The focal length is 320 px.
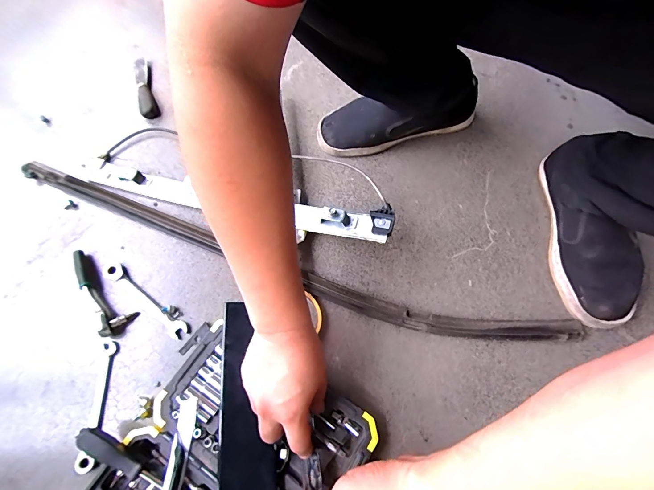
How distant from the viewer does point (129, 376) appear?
442 millimetres

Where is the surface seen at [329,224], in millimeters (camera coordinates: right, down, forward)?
(3, -31, 484)

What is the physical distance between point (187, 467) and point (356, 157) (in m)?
0.510

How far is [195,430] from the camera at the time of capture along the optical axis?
1.276ft

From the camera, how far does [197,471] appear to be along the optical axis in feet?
1.229

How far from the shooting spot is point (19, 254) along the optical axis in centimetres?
50.5

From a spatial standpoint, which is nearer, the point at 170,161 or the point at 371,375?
the point at 371,375

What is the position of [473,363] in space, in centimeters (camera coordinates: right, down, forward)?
(20.1, 16.3, 44.2)

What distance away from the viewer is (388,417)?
1.372 ft

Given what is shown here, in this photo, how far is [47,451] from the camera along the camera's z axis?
40.3 centimetres

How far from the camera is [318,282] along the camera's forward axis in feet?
1.570

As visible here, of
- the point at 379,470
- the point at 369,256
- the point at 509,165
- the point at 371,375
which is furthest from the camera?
the point at 509,165

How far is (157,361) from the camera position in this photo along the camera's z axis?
1.476ft

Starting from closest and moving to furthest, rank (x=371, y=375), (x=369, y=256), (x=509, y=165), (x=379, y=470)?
(x=379, y=470) < (x=371, y=375) < (x=369, y=256) < (x=509, y=165)

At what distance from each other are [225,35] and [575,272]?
50.8cm

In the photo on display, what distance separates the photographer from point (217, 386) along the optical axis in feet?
1.348

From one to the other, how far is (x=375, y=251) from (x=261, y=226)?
0.875 feet

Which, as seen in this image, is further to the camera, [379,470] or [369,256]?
[369,256]

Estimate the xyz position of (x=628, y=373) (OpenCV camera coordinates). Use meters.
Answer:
(0.184, 0.078, 0.196)

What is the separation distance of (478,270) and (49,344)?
0.632 m

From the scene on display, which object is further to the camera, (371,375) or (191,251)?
(191,251)

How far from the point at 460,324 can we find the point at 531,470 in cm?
24.1

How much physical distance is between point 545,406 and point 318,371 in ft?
0.635
